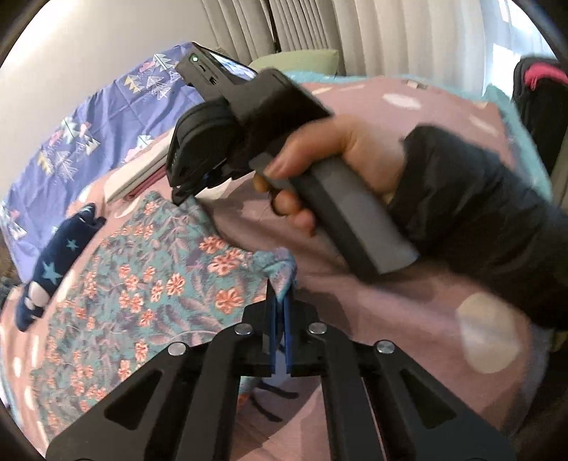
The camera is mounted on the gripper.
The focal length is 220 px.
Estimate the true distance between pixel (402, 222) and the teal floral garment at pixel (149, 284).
21 cm
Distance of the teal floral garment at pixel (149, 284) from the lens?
17 cm
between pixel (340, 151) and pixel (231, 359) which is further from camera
pixel (340, 151)
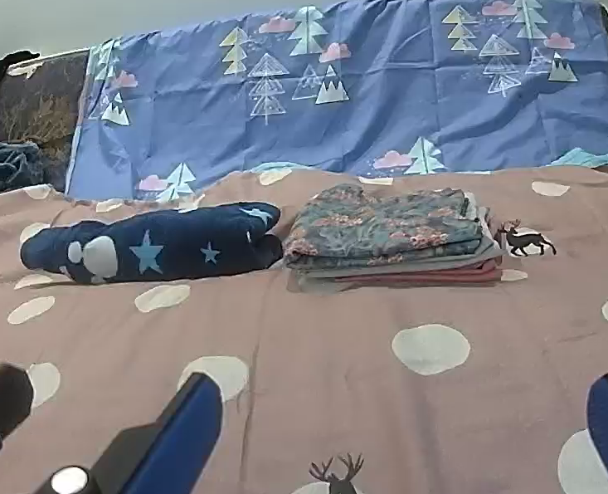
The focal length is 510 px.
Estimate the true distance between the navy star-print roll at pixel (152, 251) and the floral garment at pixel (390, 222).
31 cm
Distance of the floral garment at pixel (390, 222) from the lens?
57 cm
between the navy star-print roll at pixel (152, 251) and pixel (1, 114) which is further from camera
pixel (1, 114)
